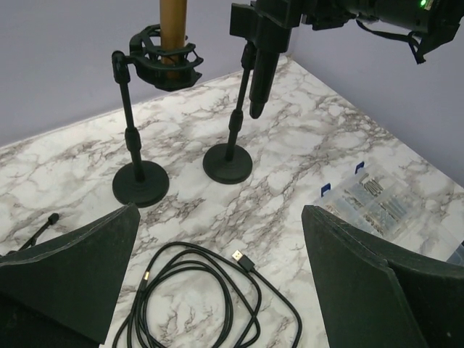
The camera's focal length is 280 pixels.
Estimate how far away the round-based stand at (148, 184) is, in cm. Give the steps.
Real span ≈ 10.6 cm
Edges: (112, 184), (168, 184)
Span in the image = 168 − 112 = 56 px
Depth = focal length × real span ÷ span in the image = 280 × 10.6 ÷ 56 = 53.0 cm
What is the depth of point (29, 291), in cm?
6.9
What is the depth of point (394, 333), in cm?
7.0
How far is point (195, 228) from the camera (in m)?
0.533
